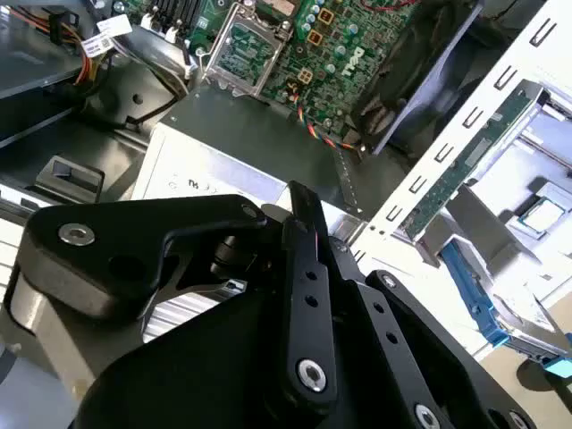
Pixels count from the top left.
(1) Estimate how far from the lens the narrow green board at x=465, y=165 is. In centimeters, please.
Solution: 30.3
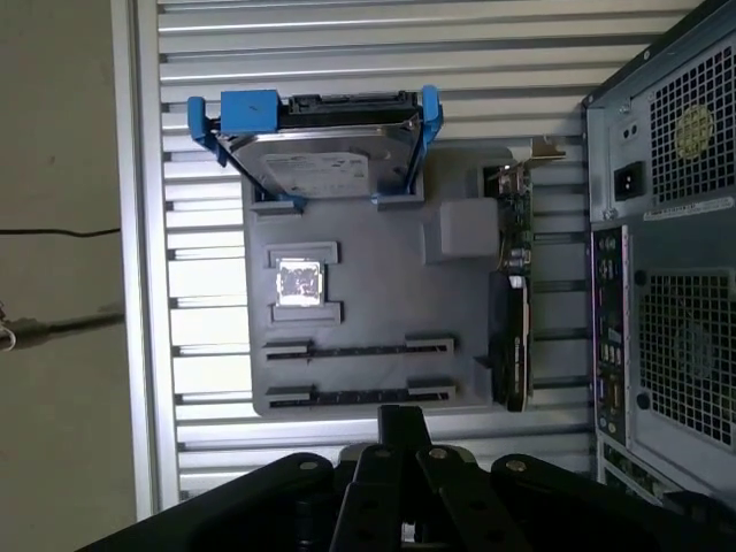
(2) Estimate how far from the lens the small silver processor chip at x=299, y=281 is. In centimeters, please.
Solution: 34.9
